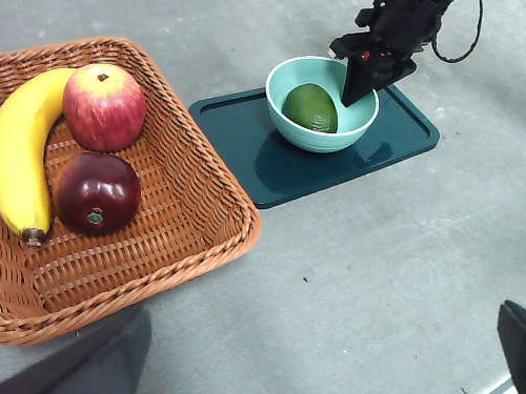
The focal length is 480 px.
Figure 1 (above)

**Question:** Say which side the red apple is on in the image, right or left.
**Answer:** left

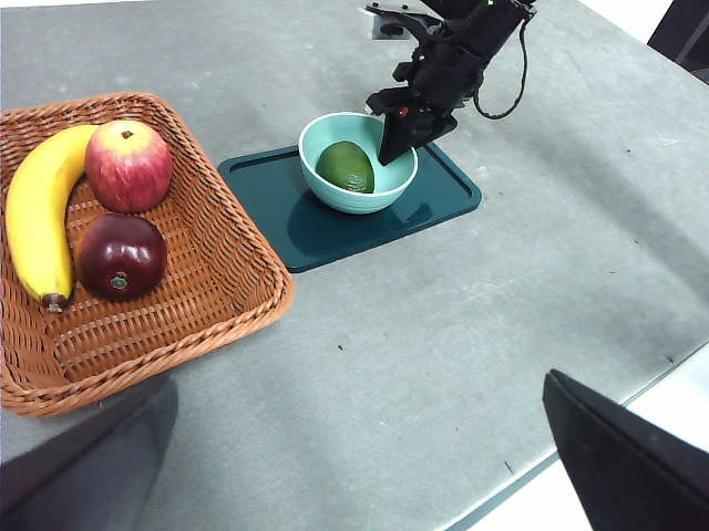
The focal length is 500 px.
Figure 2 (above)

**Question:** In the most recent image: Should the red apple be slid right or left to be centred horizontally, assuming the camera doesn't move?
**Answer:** right

